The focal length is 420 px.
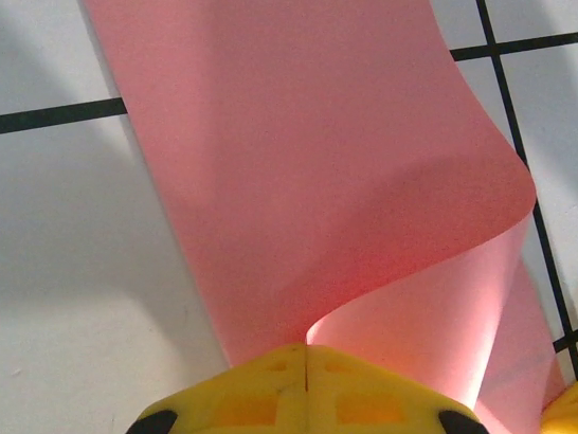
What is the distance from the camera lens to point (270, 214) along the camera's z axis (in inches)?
4.20

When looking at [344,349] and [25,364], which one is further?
[344,349]

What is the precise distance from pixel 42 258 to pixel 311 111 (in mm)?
73

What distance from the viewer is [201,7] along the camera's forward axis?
0.105m

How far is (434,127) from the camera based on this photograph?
0.412 feet

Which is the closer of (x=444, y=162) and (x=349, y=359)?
(x=349, y=359)

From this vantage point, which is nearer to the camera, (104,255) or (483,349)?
(104,255)

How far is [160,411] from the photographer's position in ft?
0.215

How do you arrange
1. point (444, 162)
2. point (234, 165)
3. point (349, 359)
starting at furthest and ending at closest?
point (444, 162) > point (234, 165) > point (349, 359)

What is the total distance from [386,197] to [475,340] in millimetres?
51

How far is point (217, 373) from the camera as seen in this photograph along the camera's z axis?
0.327 ft

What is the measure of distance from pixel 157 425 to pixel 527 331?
0.391ft

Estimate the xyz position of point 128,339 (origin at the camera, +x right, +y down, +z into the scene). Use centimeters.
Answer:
(-3.6, 2.7, 9.4)

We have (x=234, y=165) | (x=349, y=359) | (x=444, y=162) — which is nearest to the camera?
(x=349, y=359)

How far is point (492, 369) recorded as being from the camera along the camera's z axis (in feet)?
0.414

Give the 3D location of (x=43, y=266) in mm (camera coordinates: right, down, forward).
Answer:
(-52, 10, 89)

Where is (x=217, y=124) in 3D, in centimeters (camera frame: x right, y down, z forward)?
(-1.8, -2.3, 10.4)

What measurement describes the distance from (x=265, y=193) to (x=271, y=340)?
0.121 feet

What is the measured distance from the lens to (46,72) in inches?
3.62

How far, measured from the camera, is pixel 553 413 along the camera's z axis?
12.8 centimetres

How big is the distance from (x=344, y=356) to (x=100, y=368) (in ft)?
0.174

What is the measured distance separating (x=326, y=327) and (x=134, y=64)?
0.262 ft

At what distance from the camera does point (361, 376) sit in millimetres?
76
